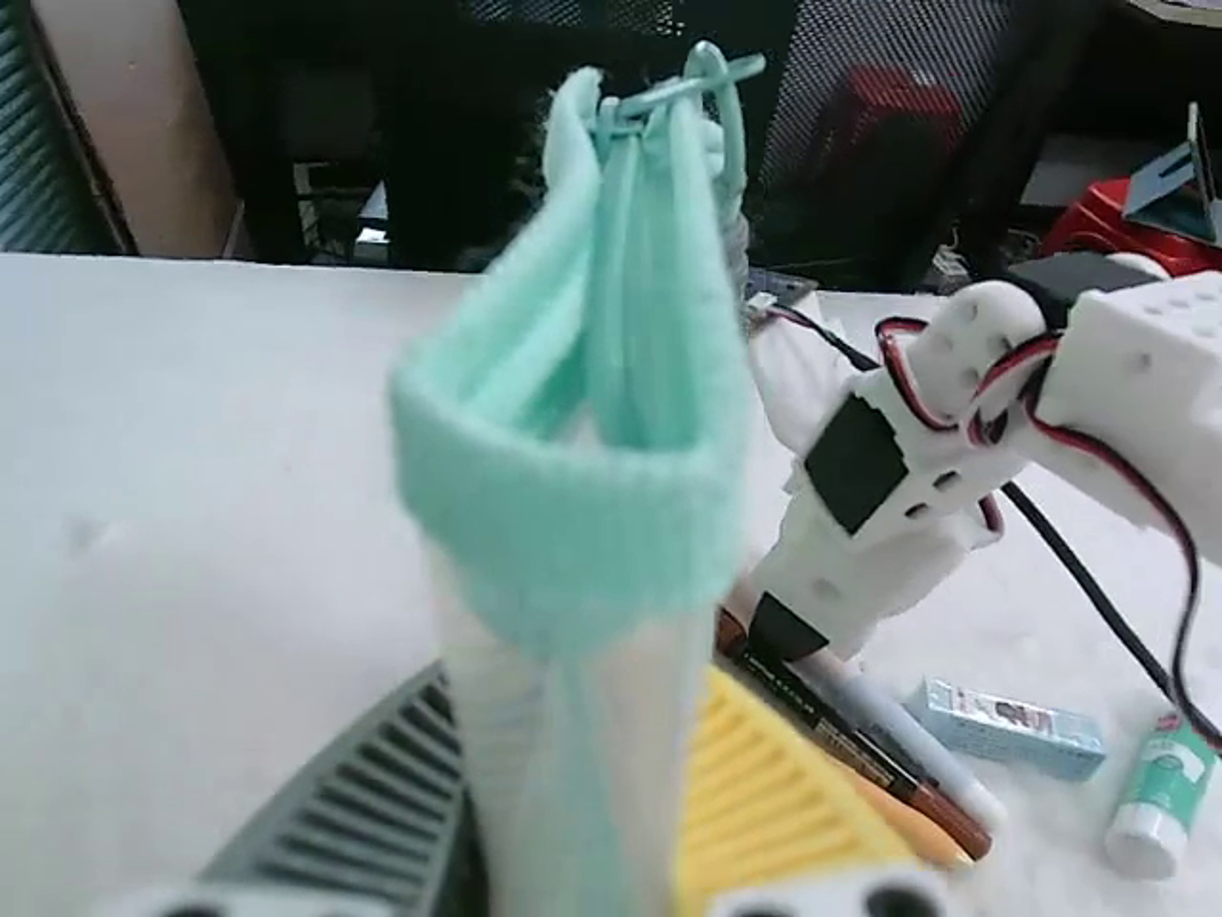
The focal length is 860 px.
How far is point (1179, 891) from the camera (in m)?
0.26
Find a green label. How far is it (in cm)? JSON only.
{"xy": [1173, 768], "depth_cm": 26.8}
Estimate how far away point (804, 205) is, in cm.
63.8
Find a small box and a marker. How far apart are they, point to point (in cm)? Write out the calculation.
Small box: at (978, 725), depth ≈ 28.4 cm
Marker: at (867, 702), depth ≈ 29.2 cm
Gap in the image plane ≈ 3.4 cm
Depth gap = 29.2 - 28.4 = 0.8 cm
Total distance = sqrt(gap in the image plane^2 + depth gap^2) = sqrt(3.4^2 + 0.8^2) = 3.5 cm
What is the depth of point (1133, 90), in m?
1.57
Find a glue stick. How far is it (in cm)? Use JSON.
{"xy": [1148, 835], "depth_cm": 24.9}
